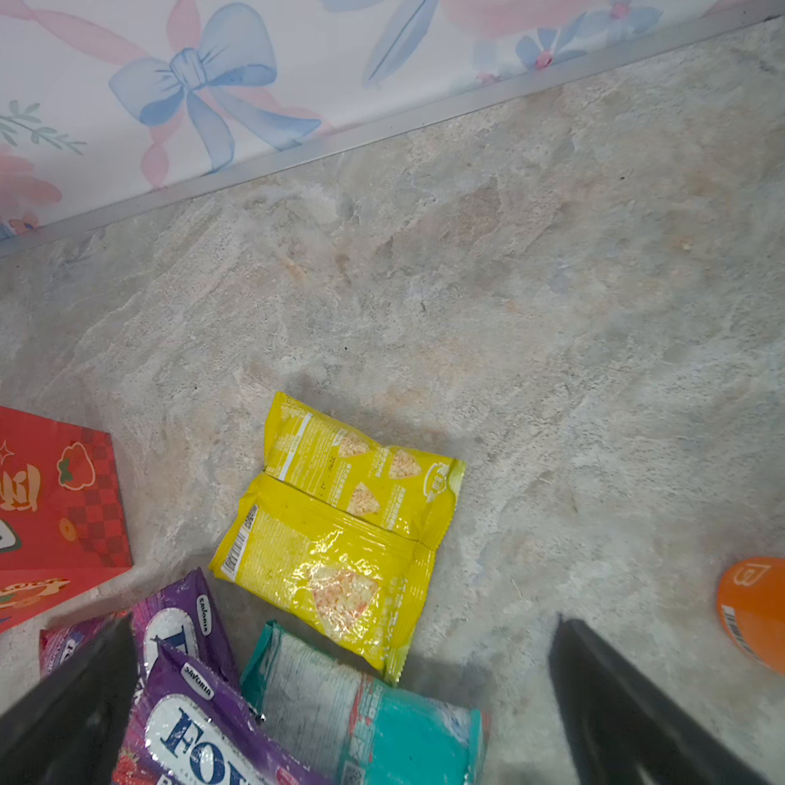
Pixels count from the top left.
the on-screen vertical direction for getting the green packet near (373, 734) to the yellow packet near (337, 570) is up
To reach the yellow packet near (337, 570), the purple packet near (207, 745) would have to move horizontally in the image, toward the right.
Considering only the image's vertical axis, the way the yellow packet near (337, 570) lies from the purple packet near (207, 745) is up.
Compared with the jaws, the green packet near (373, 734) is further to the right in the image.
